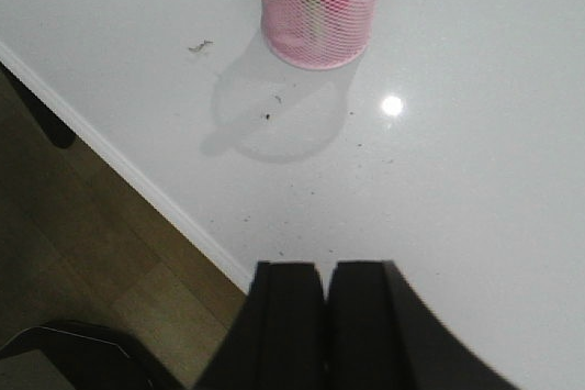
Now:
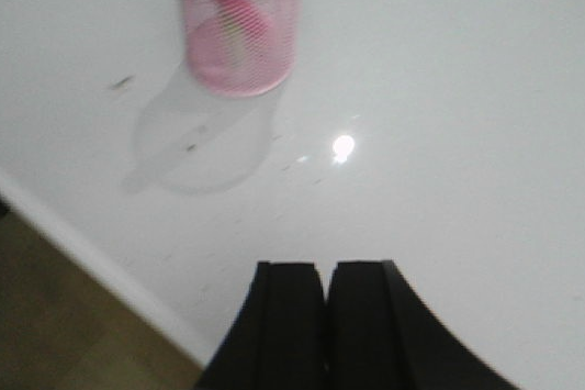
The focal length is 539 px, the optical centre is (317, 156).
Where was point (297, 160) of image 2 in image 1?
[367, 137]
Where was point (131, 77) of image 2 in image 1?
[211, 41]
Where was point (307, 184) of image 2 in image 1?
[375, 161]
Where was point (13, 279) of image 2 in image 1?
[79, 203]
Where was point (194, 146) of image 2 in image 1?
[270, 115]
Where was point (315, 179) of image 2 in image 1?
[383, 157]
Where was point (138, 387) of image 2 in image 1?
[188, 312]
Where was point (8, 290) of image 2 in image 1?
[74, 213]
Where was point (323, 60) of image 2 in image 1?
[398, 35]
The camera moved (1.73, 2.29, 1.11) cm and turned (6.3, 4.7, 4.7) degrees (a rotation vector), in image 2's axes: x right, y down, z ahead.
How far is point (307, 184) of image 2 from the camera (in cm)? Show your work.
In image 1: (375, 161)
Lens distortion: small
With the camera's turn undone = (375, 161) rotated by (-6.3, -4.7, -4.7) degrees = (333, 217)
Disparity in y = 217 - 184 = 33 px
Pixels from centre = 217 - 156 = 61 px
Depth = (focal length * move down - pixels from centre * move ahead) / disparity = (539 * 2.29 - 61 * 1.11) / 33 = (1234.31 - 67.71) / 33 = 1166.6 / 33 = 35.4 cm
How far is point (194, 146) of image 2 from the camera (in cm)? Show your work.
In image 1: (270, 115)
Lens distortion: small
With the camera's turn undone = (270, 115) rotated by (-6.3, -4.7, -4.7) degrees = (224, 180)
Disparity in y = 180 - 146 = 34 px
Pixels from centre = 180 - 156 = 24 px
Depth = (focal length * move down - pixels from centre * move ahead) / disparity = (539 * 2.29 - 24 * 1.11) / 34 = (1234.31 - 26.64) / 34 = 1207.67 / 34 = 35.5 cm
